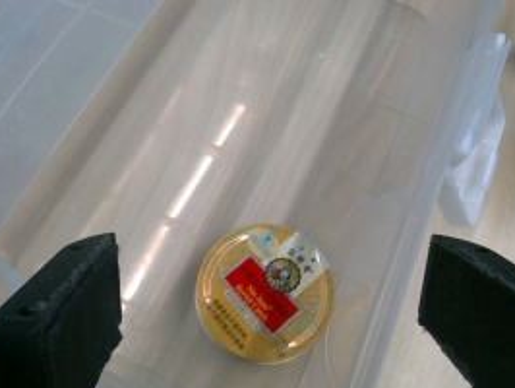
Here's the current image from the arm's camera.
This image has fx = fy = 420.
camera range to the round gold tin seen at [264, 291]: 0.207 m
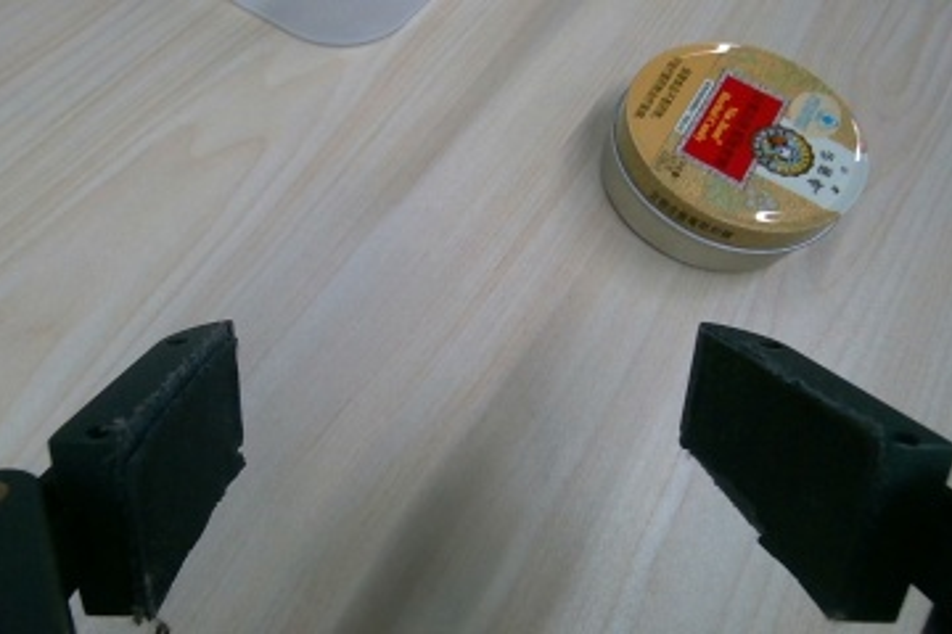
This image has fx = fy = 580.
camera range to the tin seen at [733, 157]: 0.160 m
